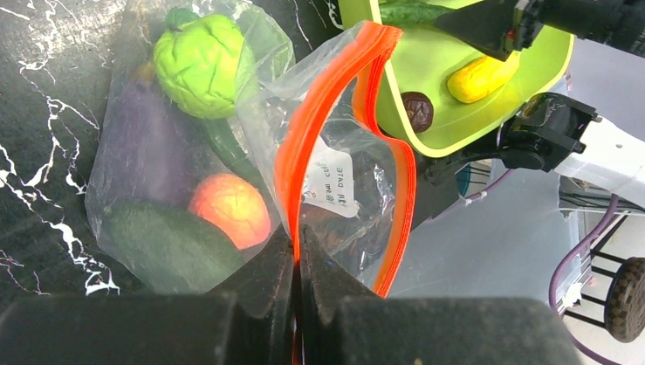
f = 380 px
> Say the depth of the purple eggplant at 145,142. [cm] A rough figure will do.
31 centimetres or so.
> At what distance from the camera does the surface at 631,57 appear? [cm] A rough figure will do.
Its depth is about 63 centimetres.
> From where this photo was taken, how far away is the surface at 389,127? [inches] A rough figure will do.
Depth: 16 inches.
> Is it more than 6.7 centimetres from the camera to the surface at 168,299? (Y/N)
N
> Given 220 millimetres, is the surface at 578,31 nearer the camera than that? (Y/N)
N
